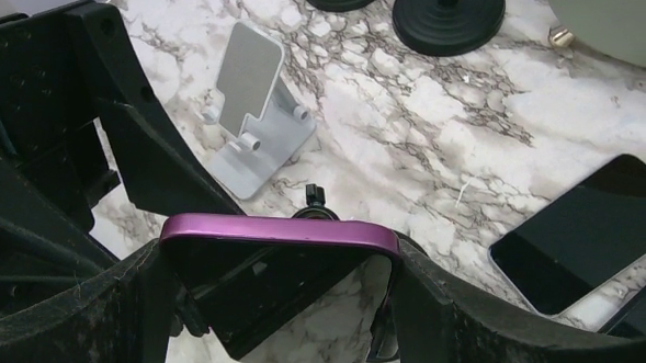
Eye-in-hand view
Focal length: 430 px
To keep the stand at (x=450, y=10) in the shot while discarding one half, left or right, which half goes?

left

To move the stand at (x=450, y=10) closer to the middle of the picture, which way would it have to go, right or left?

left

